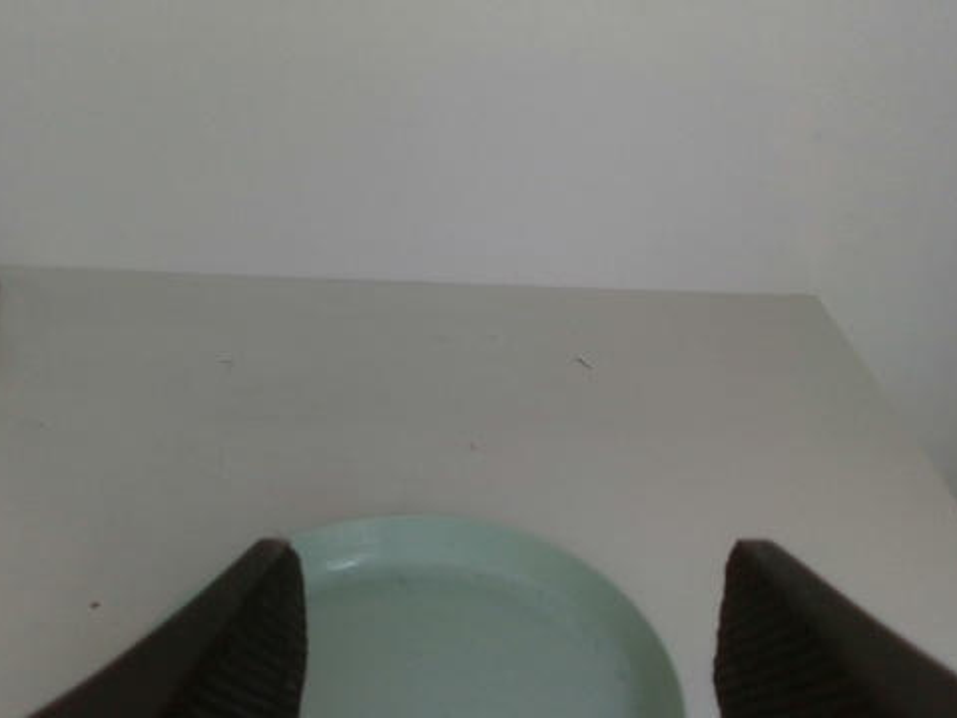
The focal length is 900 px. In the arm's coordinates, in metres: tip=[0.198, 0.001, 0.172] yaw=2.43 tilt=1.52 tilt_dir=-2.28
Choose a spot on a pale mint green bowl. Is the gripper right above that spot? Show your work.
Pale mint green bowl: at (467, 627)
Going straight down, the gripper lands: below the picture
Gap right in the picture ~ -0.012 m
Gap up in the picture ~ 0.179 m
Picture right, in the arm's axes = (cos(yaw), sin(yaw)) = (cos(2.43), sin(2.43)) = (-0.757, 0.653)
Picture up, in the arm's axes = (-sin(yaw), cos(yaw)) = (-0.653, -0.757)
Move = gap right * picture right + gap up * picture up = -0.012 * (-0.757, 0.653) + 0.179 * (-0.653, -0.757) = (-0.108, -0.143) m
Goal = tip + move = (0.198, 0.001) + (-0.108, -0.143) = (0.090, -0.142) m
Distance to move = sqrt((-0.108)**2 + (-0.143)**2) = 0.179 m
Lined up (within 0.02 m)? 0.179 >= 0.02, so no
